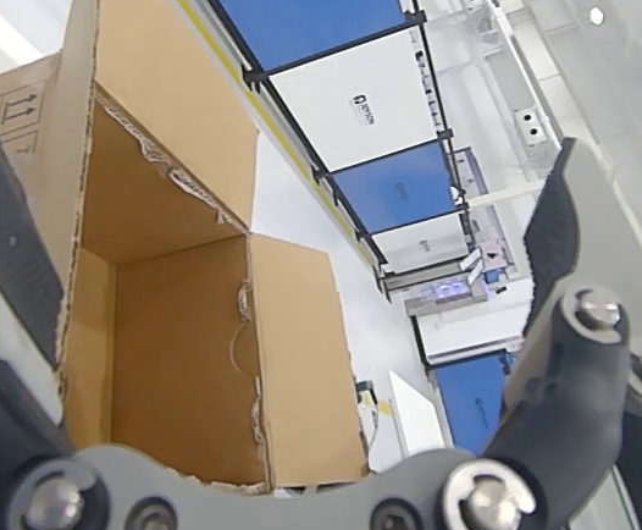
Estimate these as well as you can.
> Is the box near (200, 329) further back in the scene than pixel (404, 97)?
no
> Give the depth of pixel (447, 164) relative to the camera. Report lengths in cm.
about 448.7cm
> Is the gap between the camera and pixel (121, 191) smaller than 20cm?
no
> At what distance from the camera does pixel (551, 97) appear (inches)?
about 256.7in
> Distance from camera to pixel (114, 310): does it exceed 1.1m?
no
